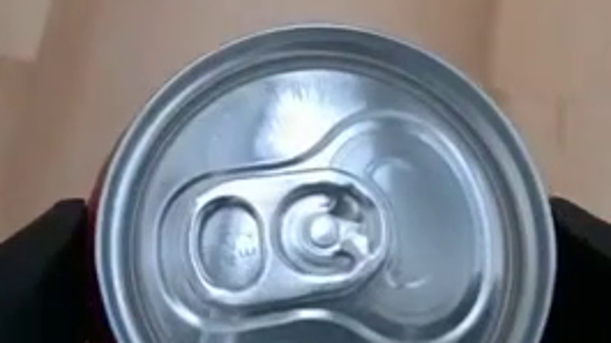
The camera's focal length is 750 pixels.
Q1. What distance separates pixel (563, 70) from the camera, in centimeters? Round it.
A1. 23 cm

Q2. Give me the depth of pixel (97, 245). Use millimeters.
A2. 84 mm

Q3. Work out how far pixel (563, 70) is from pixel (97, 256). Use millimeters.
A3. 184 mm

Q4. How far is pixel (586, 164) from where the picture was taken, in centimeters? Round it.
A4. 22 cm

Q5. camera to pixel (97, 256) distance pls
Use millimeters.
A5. 84 mm

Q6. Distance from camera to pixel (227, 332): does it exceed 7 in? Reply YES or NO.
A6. NO

